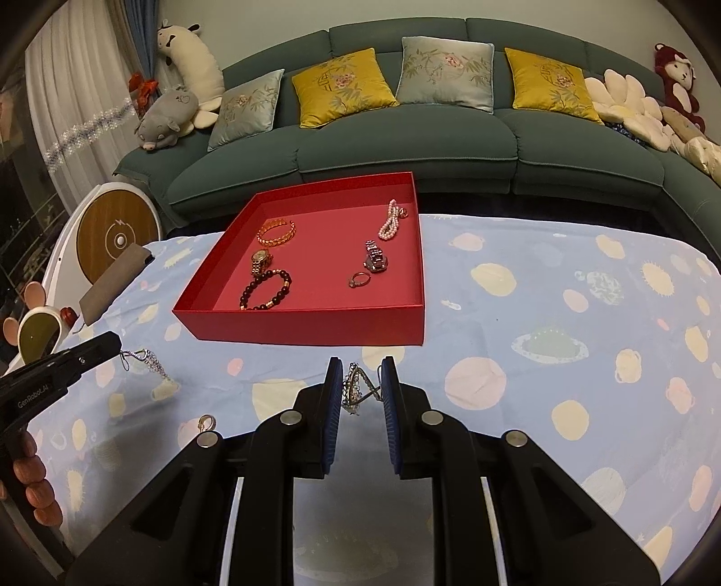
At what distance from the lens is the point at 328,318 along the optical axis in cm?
20.6

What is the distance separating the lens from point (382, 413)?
186 millimetres

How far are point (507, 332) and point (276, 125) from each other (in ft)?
4.53

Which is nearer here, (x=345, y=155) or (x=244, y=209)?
(x=244, y=209)

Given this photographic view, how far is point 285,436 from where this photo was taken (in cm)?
7.0

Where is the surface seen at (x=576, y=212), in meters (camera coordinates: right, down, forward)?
(0.866, -0.319, 0.834)

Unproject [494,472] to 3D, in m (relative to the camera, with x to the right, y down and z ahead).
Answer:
(0.039, 0.052, 0.061)

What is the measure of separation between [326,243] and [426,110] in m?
0.83

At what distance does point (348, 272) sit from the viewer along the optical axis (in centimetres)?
30.1

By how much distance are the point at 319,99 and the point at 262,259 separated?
101.9 cm

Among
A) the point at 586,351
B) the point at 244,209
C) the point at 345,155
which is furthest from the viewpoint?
the point at 345,155

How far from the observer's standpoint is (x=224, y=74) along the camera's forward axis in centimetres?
117.4

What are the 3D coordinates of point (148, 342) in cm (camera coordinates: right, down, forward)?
(-27.9, 6.6, 28.2)

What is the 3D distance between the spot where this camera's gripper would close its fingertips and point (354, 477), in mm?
92

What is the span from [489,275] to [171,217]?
4.569 feet

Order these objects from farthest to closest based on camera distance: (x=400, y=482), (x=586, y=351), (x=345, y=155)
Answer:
(x=345, y=155)
(x=586, y=351)
(x=400, y=482)

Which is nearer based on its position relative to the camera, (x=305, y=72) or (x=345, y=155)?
(x=345, y=155)

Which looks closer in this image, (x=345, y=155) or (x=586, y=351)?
(x=586, y=351)

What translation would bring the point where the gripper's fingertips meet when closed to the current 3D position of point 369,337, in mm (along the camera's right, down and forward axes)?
(6, -1, 90)

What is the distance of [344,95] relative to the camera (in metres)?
0.94

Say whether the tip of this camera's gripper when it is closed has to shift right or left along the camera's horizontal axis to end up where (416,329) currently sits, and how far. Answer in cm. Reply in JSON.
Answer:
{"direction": "right", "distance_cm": 4.1}

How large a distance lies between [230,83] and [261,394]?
1828mm

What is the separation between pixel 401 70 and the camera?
956mm

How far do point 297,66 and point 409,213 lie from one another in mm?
1387

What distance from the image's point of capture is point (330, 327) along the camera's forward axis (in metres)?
0.21

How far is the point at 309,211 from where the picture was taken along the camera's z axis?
16.07 inches

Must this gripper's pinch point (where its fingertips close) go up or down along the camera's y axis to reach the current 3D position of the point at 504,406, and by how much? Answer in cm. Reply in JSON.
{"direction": "down", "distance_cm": 4.6}
